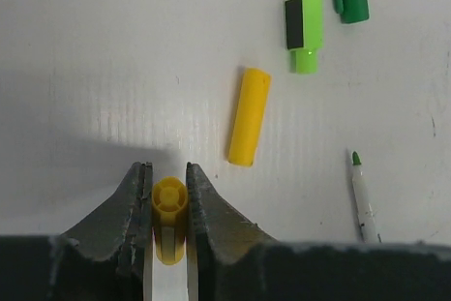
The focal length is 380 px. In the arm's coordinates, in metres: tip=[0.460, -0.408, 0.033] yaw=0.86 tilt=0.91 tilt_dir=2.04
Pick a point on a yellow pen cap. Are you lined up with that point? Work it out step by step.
Yellow pen cap: pixel (169, 202)
Spot straight below the gripper: (163, 168)
Offset right in the picture ≈ -0.016 m
Offset up in the picture ≈ -0.002 m
Picture right, in the arm's axes = (cos(yaw), sin(yaw)) = (cos(0.86), sin(0.86)) = (0.652, 0.758)
Picture up, in the arm's axes = (-sin(yaw), cos(yaw)) = (-0.758, 0.652)
Move = offset right · picture right + offset up · picture up = -0.016 · (0.652, 0.758) + (-0.002) · (-0.758, 0.652) = (-0.009, -0.013) m
Target = tip + move = (0.460, -0.408) + (-0.009, -0.013) = (0.451, -0.421) m
Length of the move = √((-0.009)² + (-0.013)²) = 0.016 m
Lined up (within 0.02 m)? 0.016 < 0.02, so yes
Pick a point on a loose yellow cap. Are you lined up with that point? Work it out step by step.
Loose yellow cap: pixel (250, 116)
Spot straight below the gripper: (163, 168)
Offset right in the picture ≈ 0.034 m
Offset up in the picture ≈ 0.022 m
Picture right, in the arm's axes = (cos(yaw), sin(yaw)) = (cos(0.86), sin(0.86)) = (0.652, 0.758)
Picture up, in the arm's axes = (-sin(yaw), cos(yaw)) = (-0.758, 0.652)
Move = offset right · picture right + offset up · picture up = 0.034 · (0.652, 0.758) + 0.022 · (-0.758, 0.652) = (0.005, 0.040) m
Target = tip + move = (0.460, -0.408) + (0.005, 0.040) = (0.465, -0.368) m
Length of the move = √(0.005² + 0.040²) = 0.040 m
Lined up (within 0.02 m)? 0.040 ≥ 0.02, so no
